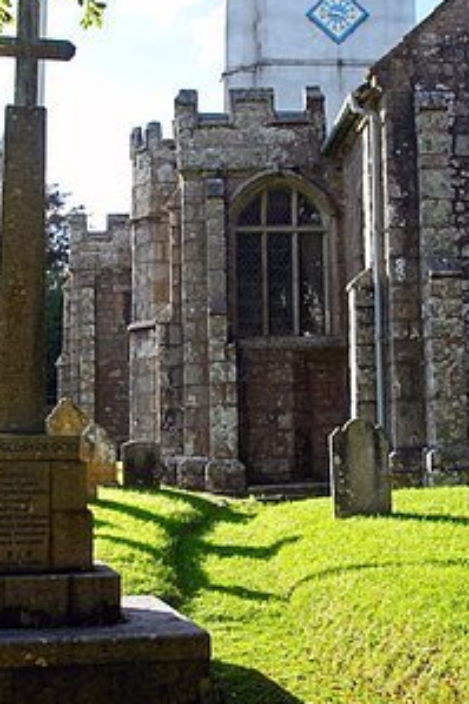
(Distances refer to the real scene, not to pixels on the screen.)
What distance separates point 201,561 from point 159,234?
12.3m

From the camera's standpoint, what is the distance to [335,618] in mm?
8006

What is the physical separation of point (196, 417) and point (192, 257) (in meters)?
3.10

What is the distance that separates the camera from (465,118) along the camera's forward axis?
16.0 meters

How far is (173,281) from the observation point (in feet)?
71.0

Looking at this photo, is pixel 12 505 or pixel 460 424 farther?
pixel 460 424

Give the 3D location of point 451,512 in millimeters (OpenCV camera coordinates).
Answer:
(2337, 1720, 11614)

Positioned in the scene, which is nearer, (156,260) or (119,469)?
(119,469)

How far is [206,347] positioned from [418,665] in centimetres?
1416

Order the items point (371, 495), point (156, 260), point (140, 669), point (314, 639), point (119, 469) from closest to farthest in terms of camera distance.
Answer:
1. point (140, 669)
2. point (314, 639)
3. point (371, 495)
4. point (119, 469)
5. point (156, 260)

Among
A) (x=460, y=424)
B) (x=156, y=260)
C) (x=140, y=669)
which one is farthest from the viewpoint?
(x=156, y=260)

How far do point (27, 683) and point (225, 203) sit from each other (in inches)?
630

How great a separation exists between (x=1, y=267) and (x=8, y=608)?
2096 mm

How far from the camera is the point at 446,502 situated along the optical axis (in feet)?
40.6

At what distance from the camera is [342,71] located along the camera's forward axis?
4013 centimetres

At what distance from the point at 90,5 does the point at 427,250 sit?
8710 millimetres

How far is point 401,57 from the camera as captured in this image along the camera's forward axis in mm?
16082

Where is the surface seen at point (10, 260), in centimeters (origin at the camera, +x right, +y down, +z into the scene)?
(-141, -58, 674)

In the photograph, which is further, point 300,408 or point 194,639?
point 300,408

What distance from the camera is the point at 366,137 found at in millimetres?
17309

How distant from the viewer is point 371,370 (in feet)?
53.4

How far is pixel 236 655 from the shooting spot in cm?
739

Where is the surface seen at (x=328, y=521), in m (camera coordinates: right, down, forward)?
(1.07, 1.91, 12.20)
